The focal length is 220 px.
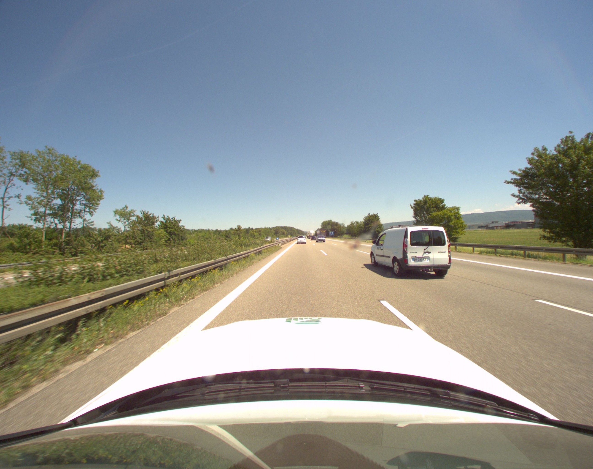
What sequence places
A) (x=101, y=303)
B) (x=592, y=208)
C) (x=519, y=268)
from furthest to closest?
(x=592, y=208) → (x=519, y=268) → (x=101, y=303)

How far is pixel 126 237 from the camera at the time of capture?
106 ft

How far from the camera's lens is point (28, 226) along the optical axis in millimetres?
21740

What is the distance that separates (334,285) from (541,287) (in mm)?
5626

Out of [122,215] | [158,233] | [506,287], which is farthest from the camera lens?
[158,233]

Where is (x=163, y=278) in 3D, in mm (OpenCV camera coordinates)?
(-3233, 1055, 5223)

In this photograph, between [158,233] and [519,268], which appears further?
[158,233]

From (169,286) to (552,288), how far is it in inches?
390

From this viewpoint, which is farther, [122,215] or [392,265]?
[122,215]

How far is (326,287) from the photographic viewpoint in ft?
21.3

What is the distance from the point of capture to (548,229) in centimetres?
1635

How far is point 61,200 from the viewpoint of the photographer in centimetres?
2619

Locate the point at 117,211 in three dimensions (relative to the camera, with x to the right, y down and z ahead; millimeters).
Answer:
(-27782, -3292, 33743)

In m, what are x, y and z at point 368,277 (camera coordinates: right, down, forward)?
(2.40, 1.55, 7.88)

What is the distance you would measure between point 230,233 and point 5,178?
5866cm

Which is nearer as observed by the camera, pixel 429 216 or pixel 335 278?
pixel 335 278

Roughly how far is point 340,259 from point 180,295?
10.0 m

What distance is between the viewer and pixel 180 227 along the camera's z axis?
1753 inches

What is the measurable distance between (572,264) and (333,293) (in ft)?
40.5

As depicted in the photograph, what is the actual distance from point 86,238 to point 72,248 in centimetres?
160

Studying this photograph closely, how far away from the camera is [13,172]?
63.7 feet

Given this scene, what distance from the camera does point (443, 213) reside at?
95.9 feet

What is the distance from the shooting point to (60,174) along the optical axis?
25463mm
